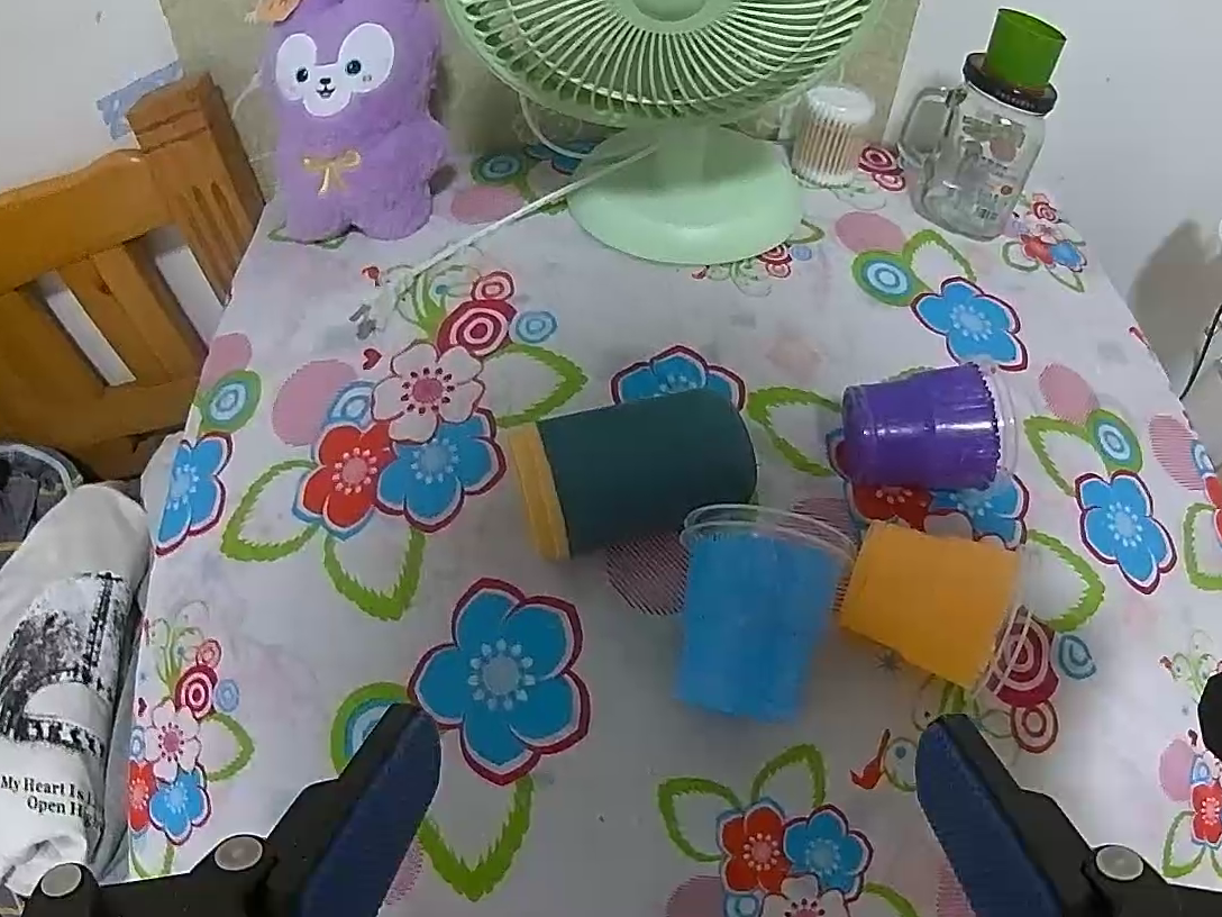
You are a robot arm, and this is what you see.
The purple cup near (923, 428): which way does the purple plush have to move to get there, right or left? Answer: Right
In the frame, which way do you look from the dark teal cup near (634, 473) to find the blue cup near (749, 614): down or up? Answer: Down
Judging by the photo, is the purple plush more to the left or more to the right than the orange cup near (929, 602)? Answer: Left
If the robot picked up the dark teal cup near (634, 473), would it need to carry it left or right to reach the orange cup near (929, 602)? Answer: Right
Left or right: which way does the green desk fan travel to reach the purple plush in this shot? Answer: Left
